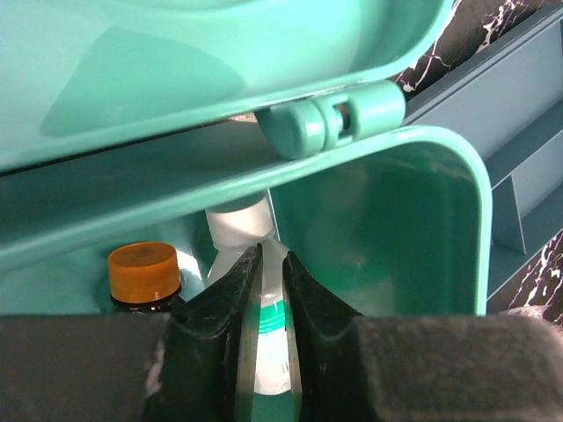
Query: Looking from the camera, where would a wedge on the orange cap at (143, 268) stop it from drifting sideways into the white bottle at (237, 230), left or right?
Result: right
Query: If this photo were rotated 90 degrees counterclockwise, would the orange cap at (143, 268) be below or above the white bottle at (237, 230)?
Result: below
